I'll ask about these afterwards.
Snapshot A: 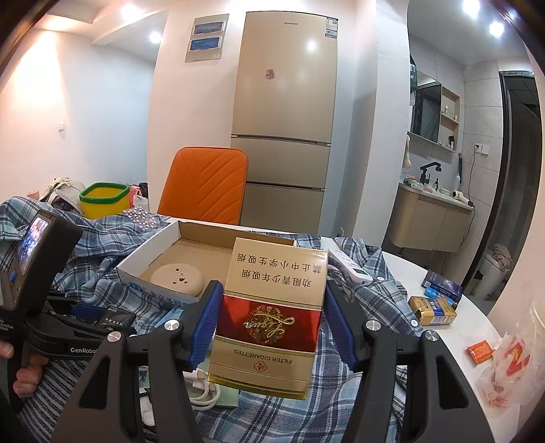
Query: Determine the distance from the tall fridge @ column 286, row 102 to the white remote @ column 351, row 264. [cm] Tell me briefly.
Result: Approximately 90.9 cm.
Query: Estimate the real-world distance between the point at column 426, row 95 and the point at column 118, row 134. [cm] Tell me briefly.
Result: They're about 378.4 cm apart.
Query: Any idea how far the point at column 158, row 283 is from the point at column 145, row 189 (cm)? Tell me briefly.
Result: I'd say 284.8 cm.
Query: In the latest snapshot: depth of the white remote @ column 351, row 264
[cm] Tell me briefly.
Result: It's 34.2 cm away.
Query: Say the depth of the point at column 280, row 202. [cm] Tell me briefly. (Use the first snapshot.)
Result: About 112.6 cm.
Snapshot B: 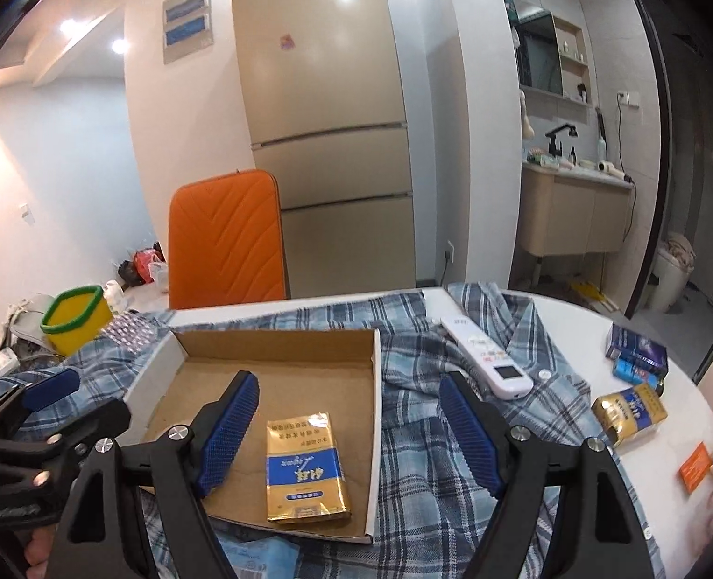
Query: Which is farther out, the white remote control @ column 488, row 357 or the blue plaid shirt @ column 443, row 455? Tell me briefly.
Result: The white remote control.
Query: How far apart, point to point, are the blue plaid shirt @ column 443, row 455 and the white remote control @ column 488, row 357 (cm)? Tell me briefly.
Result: 9.9 cm or so.
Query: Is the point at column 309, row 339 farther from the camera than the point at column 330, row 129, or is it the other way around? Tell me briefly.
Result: The point at column 330, row 129 is deeper.
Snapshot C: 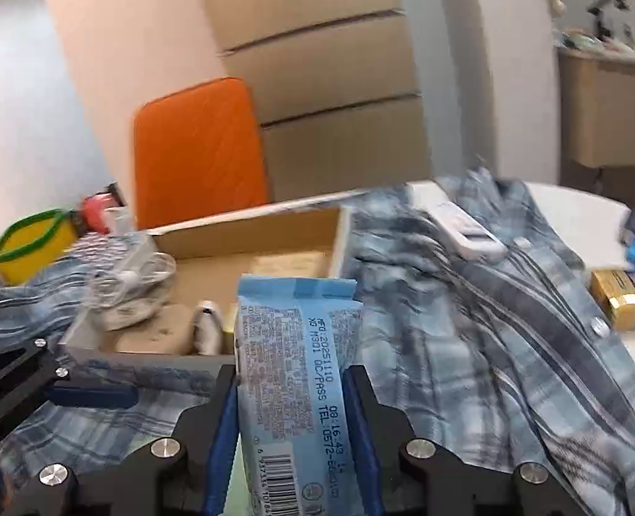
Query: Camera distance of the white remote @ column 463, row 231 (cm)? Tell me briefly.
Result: I'd say 30.7 cm.
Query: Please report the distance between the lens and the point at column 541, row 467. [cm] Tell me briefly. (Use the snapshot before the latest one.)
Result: Roughly 5.4 cm.
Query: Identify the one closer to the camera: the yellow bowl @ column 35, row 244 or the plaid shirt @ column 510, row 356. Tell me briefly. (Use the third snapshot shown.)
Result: The plaid shirt is closer to the camera.
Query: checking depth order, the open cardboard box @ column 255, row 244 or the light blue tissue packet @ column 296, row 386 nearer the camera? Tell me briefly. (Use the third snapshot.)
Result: Closer: the light blue tissue packet
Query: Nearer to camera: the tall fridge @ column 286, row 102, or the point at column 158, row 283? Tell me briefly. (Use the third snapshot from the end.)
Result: The closer one is the point at column 158, row 283.
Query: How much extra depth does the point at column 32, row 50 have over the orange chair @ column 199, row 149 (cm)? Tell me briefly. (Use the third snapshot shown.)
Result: 150.8 cm, approximately.
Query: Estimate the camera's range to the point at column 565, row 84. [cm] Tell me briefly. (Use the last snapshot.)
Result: The camera is 100.2 cm from the point at column 565, row 84.
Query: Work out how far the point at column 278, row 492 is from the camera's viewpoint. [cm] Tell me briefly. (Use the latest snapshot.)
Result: That's 8.9 cm.
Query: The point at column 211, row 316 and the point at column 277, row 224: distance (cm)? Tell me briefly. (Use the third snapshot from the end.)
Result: Approximately 108.8 cm.
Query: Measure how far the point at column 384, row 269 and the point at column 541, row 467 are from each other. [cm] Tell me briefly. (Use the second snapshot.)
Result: About 103.9 cm.
